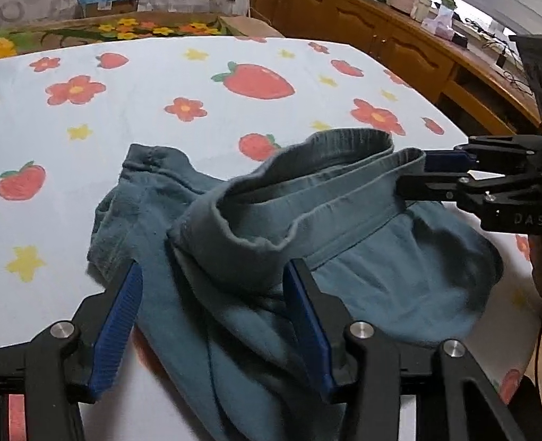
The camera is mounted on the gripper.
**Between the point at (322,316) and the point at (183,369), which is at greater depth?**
the point at (183,369)

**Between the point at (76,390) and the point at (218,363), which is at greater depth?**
the point at (218,363)

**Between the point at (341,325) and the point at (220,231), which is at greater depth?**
the point at (220,231)

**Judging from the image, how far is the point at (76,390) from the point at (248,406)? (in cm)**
6.9 centimetres

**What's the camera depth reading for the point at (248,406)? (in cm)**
10.9 centimetres

